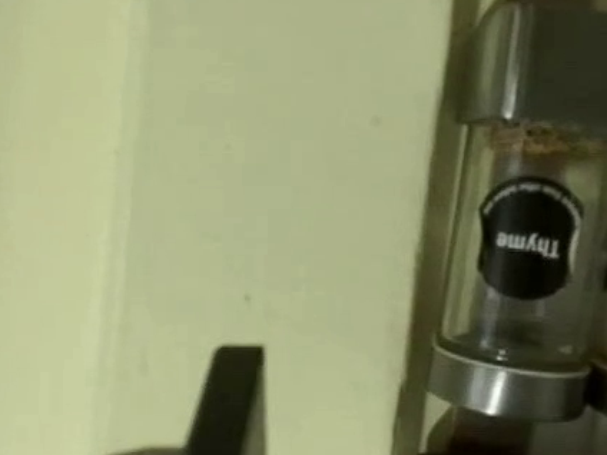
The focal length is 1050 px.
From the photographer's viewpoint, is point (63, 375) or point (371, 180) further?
point (63, 375)

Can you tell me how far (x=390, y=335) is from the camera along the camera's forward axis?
28.4 centimetres

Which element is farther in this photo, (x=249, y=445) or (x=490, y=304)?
(x=490, y=304)

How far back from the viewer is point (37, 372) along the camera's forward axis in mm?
408

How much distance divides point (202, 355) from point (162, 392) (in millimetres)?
15

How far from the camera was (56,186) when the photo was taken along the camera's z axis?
1.314 ft

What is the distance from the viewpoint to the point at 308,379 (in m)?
0.286

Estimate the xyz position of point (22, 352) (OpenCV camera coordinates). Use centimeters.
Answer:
(-10.8, 4.9, 40.8)

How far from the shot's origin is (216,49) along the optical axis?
0.280 m

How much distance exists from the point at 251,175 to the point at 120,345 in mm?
59

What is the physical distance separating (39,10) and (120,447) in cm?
18.3

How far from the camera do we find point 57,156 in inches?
15.72

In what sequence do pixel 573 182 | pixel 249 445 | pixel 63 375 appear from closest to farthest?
1. pixel 249 445
2. pixel 573 182
3. pixel 63 375

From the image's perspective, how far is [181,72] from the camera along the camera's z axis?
0.282 metres

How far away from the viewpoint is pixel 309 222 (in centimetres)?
28.2

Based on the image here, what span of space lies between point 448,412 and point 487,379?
1.63 inches

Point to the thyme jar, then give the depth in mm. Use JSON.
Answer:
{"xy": [530, 268], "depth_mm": 257}

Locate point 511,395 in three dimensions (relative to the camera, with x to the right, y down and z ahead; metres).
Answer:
(0.052, 0.042, 0.260)
